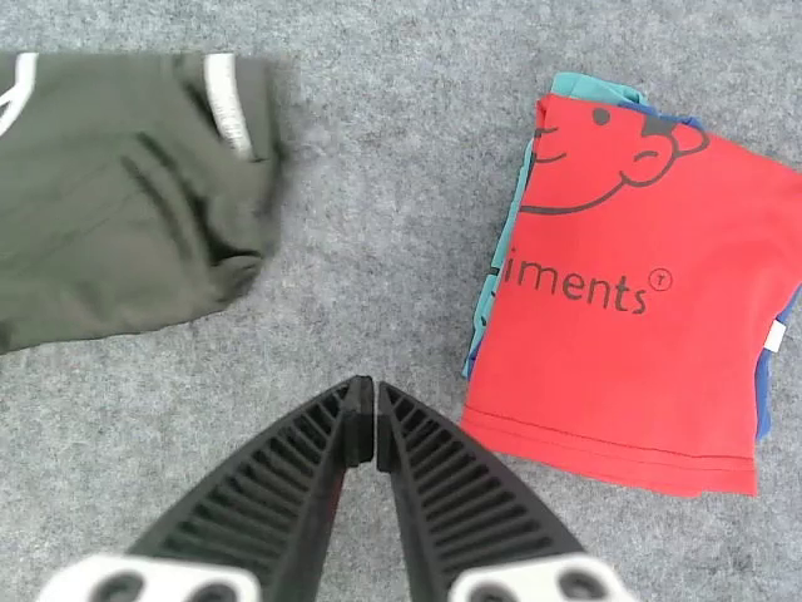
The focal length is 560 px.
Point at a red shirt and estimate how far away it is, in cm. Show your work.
Location: (625, 314)
Edge pixels: (599, 478), (680, 117)
Span in the image = sqrt((680 - 599)**2 + (478 - 117)**2) = 370 px
Actual span ~ 17.4 cm
Depth = focal length * actual span / span in the image = 560 * 17.4 / 370 = 26.3 cm
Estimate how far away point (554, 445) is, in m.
0.266
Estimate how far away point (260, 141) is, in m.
0.289
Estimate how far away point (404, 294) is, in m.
0.303
